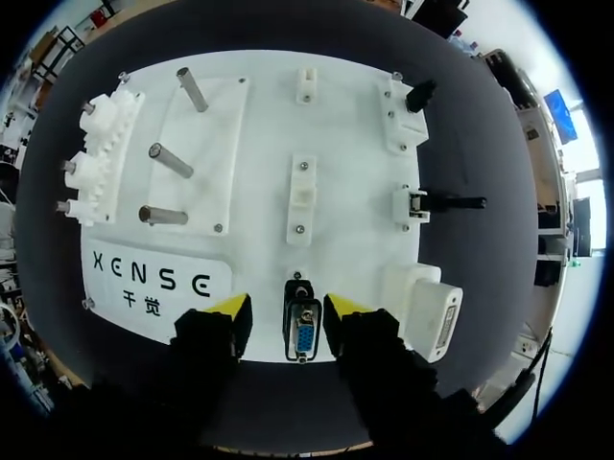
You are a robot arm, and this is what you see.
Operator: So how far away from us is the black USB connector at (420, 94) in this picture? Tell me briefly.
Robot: Maybe 9.7 cm.
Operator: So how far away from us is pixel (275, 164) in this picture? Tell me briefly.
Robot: Maybe 12.8 cm.
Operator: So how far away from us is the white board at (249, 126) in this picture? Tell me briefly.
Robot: Maybe 12.7 cm.
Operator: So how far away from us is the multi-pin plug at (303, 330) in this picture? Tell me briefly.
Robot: Maybe 8.1 cm.
